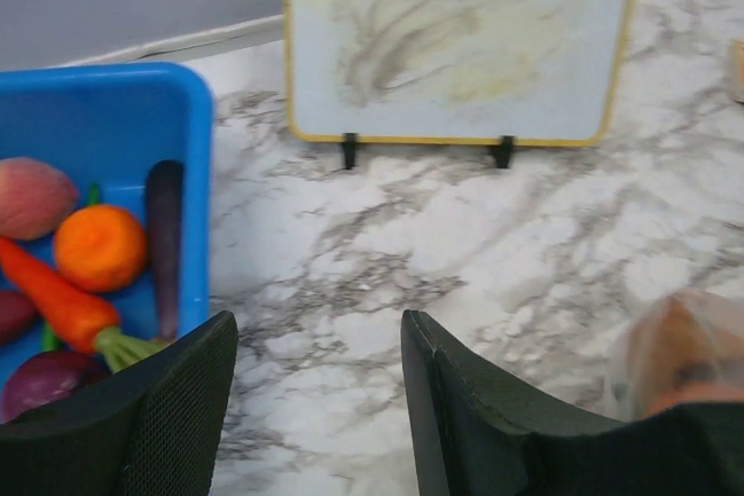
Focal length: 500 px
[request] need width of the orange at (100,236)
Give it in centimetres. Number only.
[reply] 7.2
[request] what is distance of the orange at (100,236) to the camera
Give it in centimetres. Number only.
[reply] 39.6
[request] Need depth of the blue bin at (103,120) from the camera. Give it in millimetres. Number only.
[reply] 407
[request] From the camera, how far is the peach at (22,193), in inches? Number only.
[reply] 15.9
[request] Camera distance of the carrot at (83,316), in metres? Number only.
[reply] 0.374
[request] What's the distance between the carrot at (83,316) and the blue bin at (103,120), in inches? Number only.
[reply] 6.3
